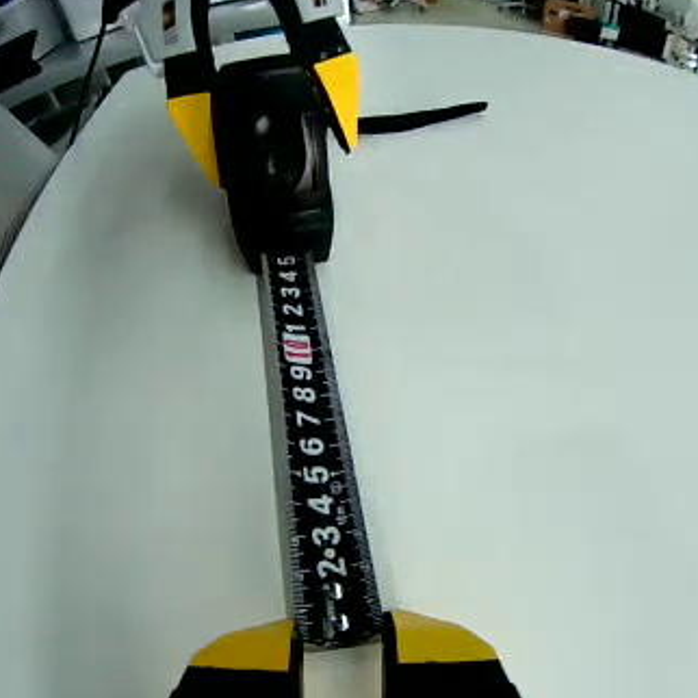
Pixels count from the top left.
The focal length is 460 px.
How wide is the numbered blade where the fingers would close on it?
approximately 2.2 cm
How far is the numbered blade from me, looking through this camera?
approximately 13.3 cm
